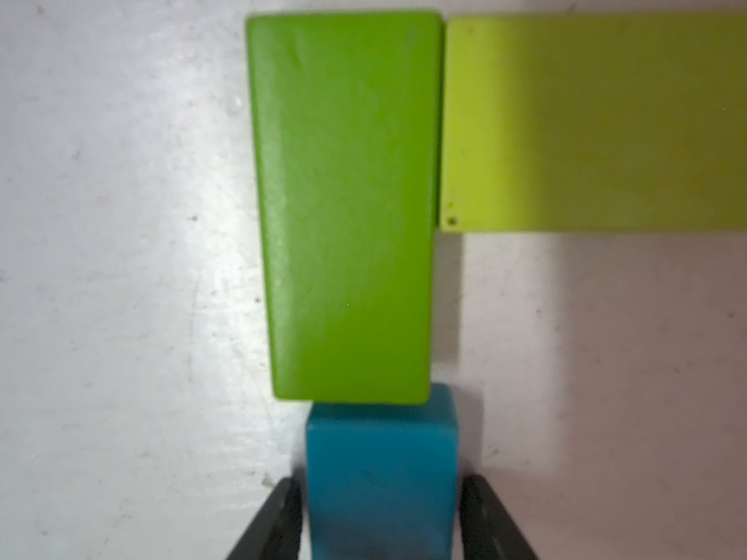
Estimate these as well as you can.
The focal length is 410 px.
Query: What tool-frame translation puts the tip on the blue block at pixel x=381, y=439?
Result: 2mm left, 26mm up, 7mm back
